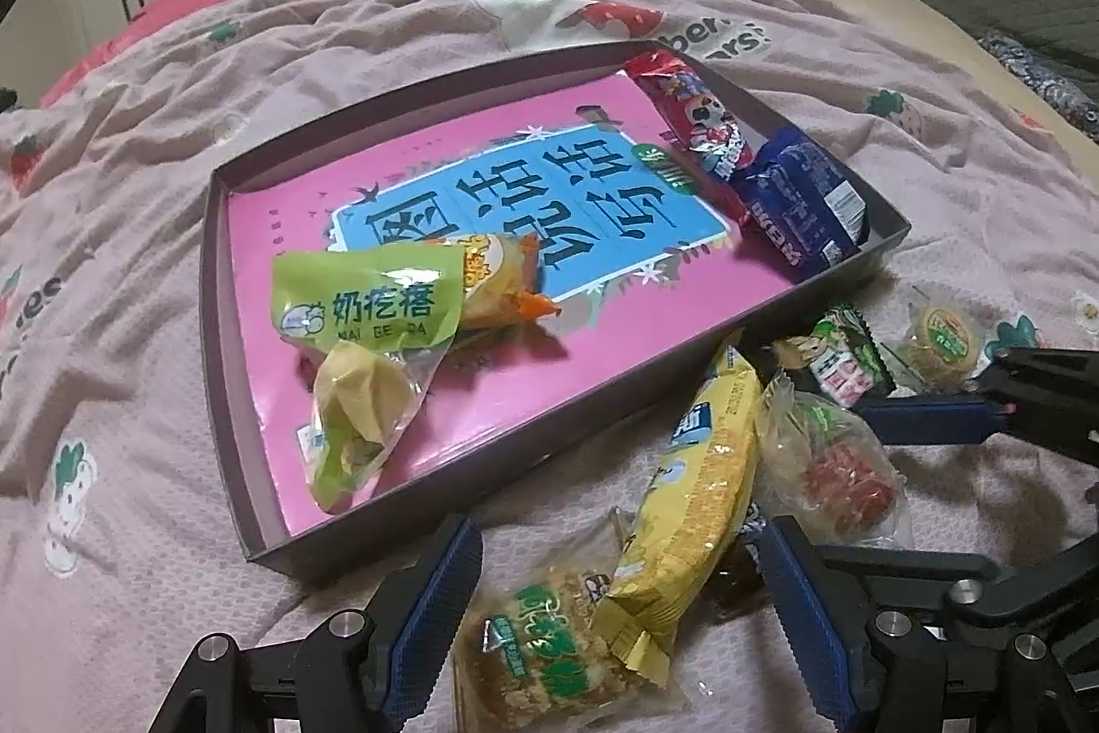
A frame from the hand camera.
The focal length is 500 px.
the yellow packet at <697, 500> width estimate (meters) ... 0.028
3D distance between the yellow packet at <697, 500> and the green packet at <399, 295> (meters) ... 0.115
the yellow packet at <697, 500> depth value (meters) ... 0.133
